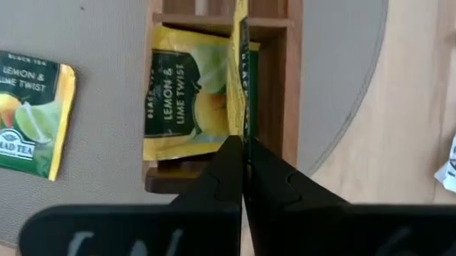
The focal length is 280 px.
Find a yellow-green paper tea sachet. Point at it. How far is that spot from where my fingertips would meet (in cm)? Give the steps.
Where the fingertips would meet: at (242, 150), depth ≈ 11.0 cm
Yellow-green paper tea sachet: at (20, 93), depth ≈ 18.5 cm
Forward = object depth - fingertip depth = 18.5 - 11.0 = 7.5 cm
Right of the fingertips ≈ -13.9 cm
Down from the fingertips ≈ -2.4 cm
Total distance = √(forward² + right² + down²) = √(7.5² + (-13.9)² + (-2.4)²) = 16.0 cm
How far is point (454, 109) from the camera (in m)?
0.202
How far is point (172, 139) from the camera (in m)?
0.137
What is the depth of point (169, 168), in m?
0.144
